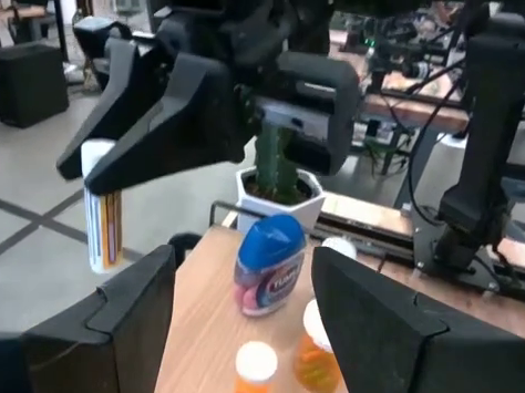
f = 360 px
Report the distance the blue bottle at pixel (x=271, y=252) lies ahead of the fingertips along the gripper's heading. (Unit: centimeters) 17.4 centimetres
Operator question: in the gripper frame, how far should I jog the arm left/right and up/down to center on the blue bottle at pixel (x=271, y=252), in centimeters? right 3.4 centimetres, then down 8.9 centimetres
